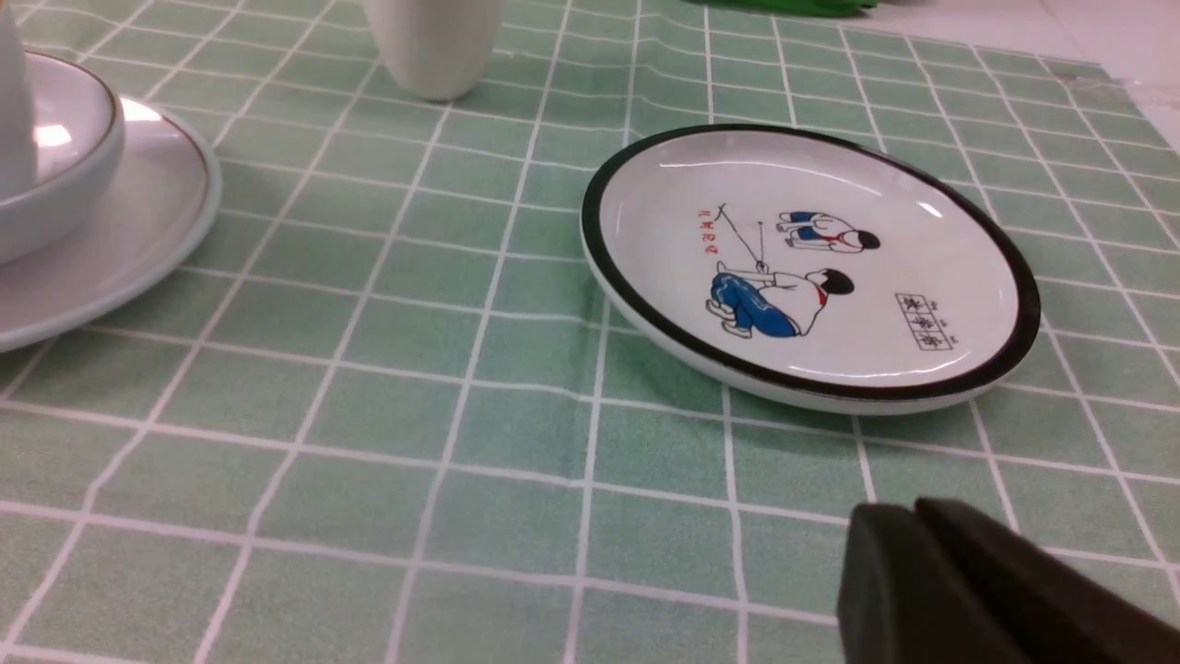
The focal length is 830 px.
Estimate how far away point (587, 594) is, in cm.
25.1
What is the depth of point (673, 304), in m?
0.345
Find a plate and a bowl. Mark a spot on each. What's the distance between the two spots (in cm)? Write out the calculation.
Plate: pixel (793, 256), depth: about 38.0 cm
Bowl: pixel (76, 100), depth: about 32.8 cm
Difference in the image plane: about 29.8 cm
Depth difference = 38.0 - 32.8 = 5.2 cm
Total distance = sqrt(difference in the image plane^2 + depth difference^2) = sqrt(29.8^2 + 5.2^2) = 30.3 cm
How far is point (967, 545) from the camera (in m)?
0.096
